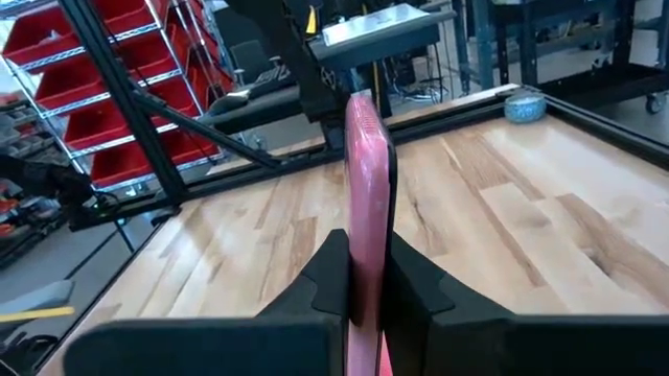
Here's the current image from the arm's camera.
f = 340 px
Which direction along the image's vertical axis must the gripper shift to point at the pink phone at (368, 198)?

Up

